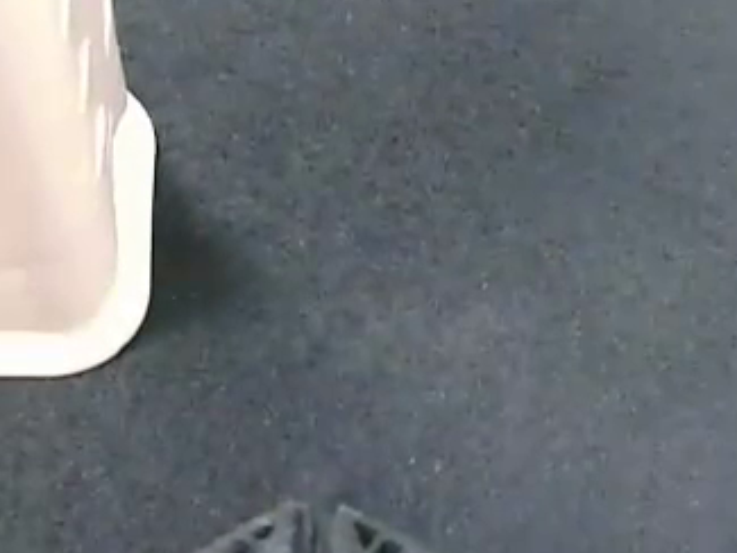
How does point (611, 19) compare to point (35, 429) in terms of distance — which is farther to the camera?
point (611, 19)

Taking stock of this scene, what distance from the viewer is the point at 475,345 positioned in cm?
20.6

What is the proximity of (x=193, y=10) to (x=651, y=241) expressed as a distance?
0.380 ft

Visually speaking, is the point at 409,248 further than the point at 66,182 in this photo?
Yes

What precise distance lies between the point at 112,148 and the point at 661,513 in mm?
123

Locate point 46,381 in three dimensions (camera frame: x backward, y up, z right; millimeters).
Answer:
(-197, -20, -62)

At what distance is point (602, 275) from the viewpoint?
216mm

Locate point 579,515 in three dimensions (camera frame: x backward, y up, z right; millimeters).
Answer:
(-191, -45, 40)

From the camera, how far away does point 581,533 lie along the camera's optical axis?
18.9cm

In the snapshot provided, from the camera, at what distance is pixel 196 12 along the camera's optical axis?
0.242 metres

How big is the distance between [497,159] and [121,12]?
9.2cm

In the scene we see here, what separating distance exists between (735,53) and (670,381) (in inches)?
3.46

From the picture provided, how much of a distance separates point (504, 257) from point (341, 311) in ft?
0.121

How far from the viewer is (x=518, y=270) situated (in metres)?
0.215

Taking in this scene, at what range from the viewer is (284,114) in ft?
0.756

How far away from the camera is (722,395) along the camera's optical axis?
0.671 ft

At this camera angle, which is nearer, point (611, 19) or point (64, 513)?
point (64, 513)

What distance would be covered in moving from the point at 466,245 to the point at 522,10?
2.62 inches

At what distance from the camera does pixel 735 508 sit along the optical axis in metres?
0.193

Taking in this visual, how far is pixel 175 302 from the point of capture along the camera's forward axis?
207 mm

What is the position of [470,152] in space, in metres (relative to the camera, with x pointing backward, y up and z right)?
(-0.229, 0.027, 0.022)
